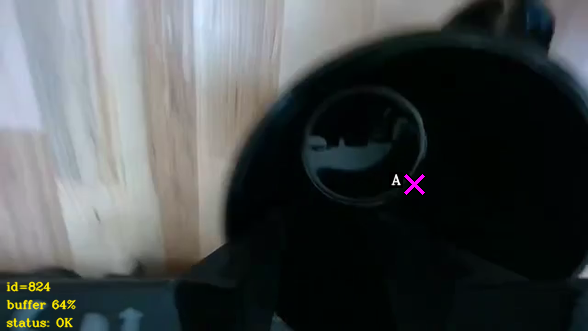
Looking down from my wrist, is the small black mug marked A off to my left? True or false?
False.
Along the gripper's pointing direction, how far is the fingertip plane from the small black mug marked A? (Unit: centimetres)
About 4.7 cm, forward only.
